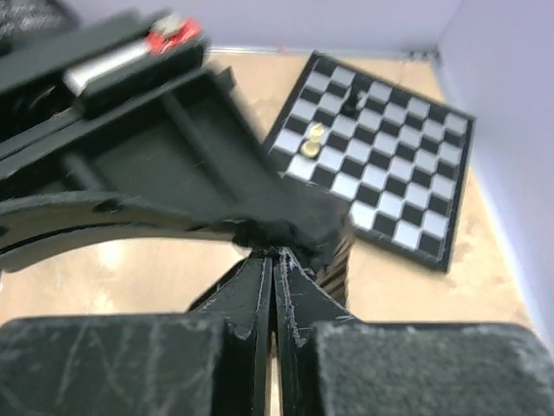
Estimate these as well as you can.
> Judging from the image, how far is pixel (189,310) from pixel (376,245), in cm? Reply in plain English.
The straight-line distance between pixel (189,310) and pixel (376,245) is 27.3 cm.
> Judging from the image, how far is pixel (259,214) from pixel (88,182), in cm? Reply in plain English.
The straight-line distance between pixel (259,214) and pixel (88,182) is 5.8 cm.
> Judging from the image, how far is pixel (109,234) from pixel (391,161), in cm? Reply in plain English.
The straight-line distance between pixel (109,234) and pixel (391,161) is 53.5 cm.
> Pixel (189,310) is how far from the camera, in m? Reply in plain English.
The camera sees pixel (189,310) at a depth of 0.484 m.
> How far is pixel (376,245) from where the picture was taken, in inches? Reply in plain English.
The range from the camera to pixel (376,245) is 21.7 in.
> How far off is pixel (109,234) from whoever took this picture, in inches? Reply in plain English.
The camera is separated from pixel (109,234) by 5.3 in.
